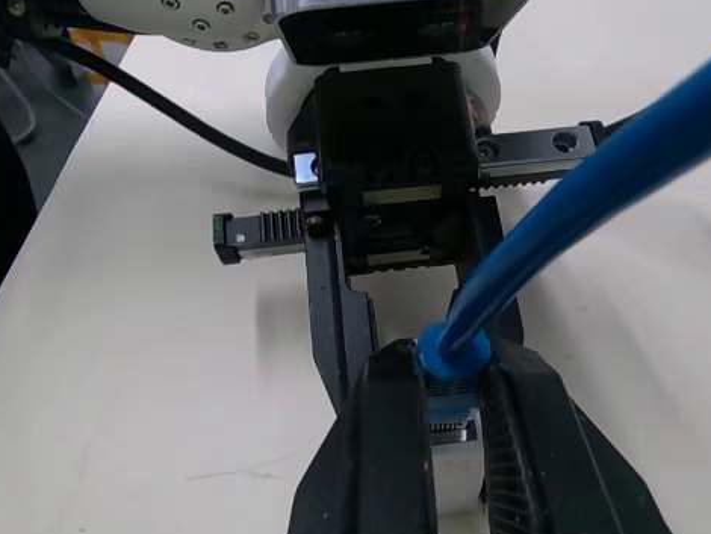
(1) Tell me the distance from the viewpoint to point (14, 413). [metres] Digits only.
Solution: 0.184
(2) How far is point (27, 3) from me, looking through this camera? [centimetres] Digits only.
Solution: 18.9
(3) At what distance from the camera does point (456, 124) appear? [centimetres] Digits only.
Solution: 13.6
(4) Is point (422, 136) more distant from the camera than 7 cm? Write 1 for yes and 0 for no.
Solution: 1
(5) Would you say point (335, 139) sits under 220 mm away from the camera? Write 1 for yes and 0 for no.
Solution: 1
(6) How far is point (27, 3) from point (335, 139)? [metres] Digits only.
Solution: 0.120
